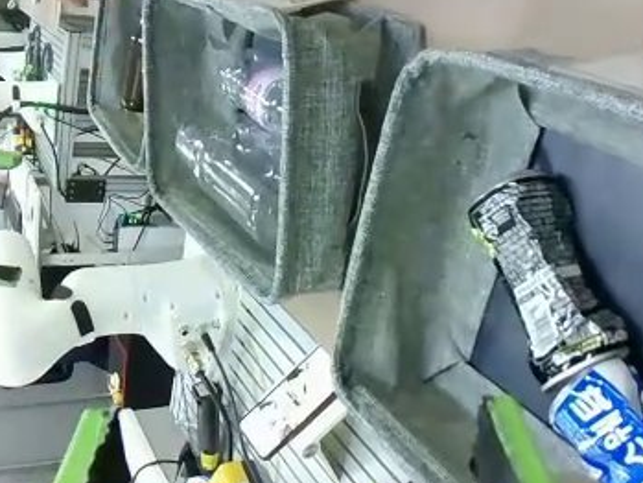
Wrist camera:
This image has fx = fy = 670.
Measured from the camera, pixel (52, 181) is 231.8 cm away.
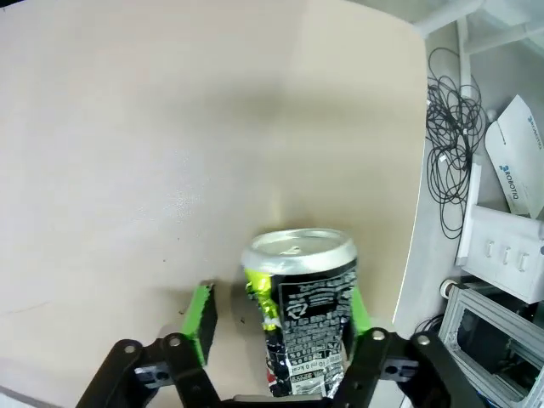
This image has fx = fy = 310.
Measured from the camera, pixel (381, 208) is 16.4 cm away.
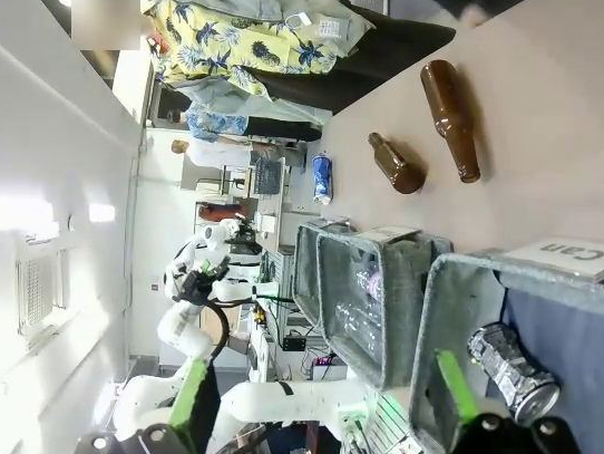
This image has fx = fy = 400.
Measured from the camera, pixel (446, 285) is 42.7 cm away.
